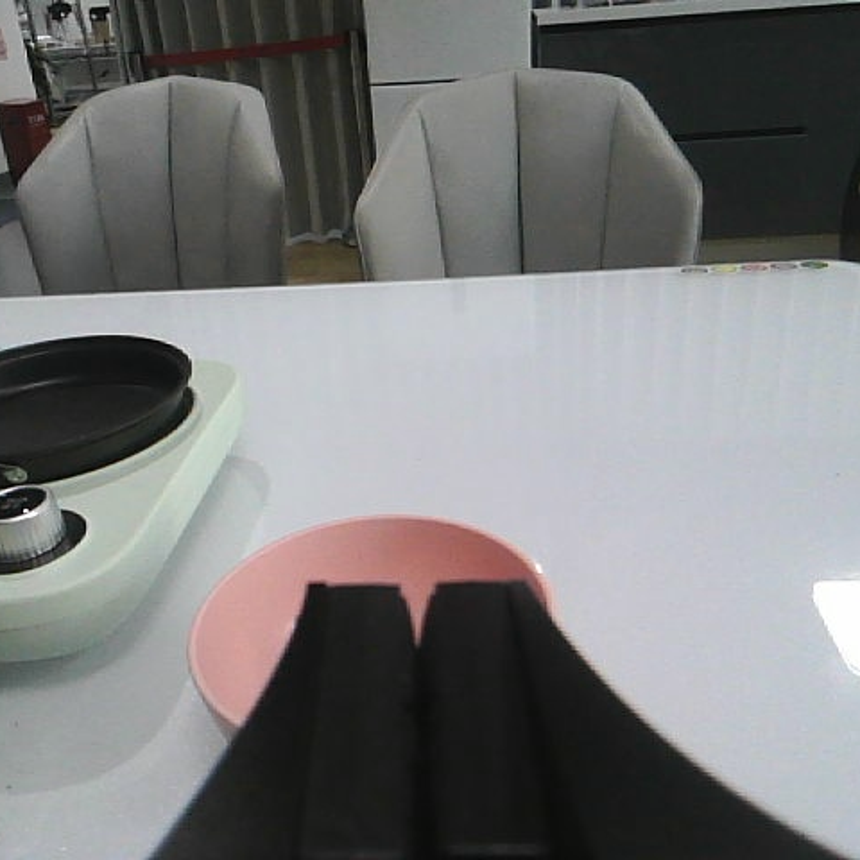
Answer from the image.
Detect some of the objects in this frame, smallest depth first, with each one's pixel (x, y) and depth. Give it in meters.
- pink bowl: [242, 629]; 0.355 m
- gray upholstered chair: [522, 171]; 1.368 m
- gray upholstered chair: [167, 183]; 1.681 m

